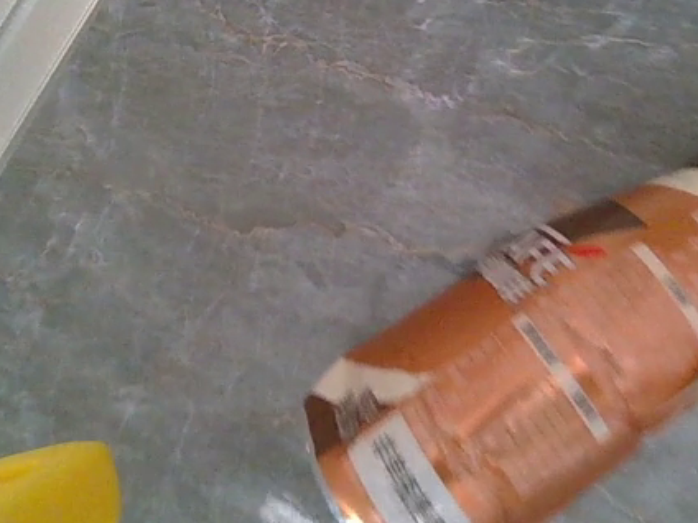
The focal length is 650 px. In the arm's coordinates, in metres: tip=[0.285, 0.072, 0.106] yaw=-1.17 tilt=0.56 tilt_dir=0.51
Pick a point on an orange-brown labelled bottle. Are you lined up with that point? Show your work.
Orange-brown labelled bottle: pixel (481, 413)
Going straight down, the gripper lands at: (448, 407)
Offset right in the image ≈ 0.007 m
Offset up in the image ≈ -0.001 m
Image right, in the arm's axes = (cos(yaw), sin(yaw)) = (cos(-1.17), sin(-1.17)) = (0.390, -0.921)
Image up, in the arm's axes = (-sin(yaw), cos(yaw)) = (0.921, 0.390)
Move = offset right × image right + offset up × image up = 0.007 × (0.390, -0.921) + (-0.001) × (0.921, 0.390) = (0.002, -0.007) m
Goal = tip + move = (0.285, 0.072) + (0.002, -0.007) = (0.287, 0.065) m
Length of the move = √(0.002² + (-0.007)²) = 0.007 m
Lined up (within 0.02 m)? 0.007 < 0.02, so yes
